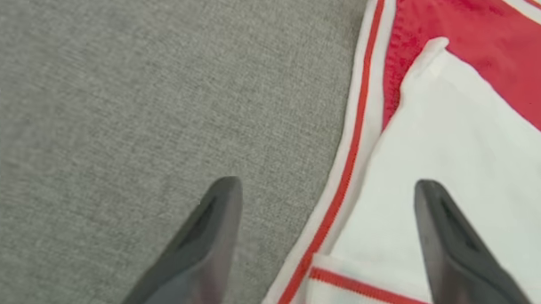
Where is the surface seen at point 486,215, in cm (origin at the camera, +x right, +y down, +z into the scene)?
(8.6, 2.5, 16.5)

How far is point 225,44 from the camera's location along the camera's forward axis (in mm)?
169

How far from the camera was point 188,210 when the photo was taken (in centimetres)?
13.7

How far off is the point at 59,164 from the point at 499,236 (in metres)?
0.157

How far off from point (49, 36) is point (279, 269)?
10.6cm

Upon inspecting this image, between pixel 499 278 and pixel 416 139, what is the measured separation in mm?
102

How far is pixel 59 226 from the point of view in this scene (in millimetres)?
124

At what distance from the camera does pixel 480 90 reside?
0.625 ft

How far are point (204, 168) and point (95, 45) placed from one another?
5.5 cm

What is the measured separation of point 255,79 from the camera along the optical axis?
0.167 m

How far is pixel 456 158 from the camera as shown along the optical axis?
0.171 m

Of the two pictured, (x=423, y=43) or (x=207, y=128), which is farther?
(x=423, y=43)

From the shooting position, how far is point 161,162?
14.1 cm

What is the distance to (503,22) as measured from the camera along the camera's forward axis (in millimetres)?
234

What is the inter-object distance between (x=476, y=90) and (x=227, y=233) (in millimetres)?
149

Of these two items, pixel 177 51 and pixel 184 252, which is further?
pixel 177 51

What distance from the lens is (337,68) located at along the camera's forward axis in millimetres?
183

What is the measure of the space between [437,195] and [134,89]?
103mm

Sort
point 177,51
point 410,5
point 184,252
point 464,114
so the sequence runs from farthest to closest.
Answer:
point 410,5 > point 464,114 > point 177,51 > point 184,252

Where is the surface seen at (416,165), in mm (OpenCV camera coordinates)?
(56, 5, 162)

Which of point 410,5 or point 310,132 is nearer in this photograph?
point 310,132

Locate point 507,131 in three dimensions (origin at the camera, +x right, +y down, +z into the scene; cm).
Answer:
(10.7, -1.0, 18.6)

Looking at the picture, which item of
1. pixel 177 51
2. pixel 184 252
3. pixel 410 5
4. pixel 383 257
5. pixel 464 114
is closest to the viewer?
pixel 184 252
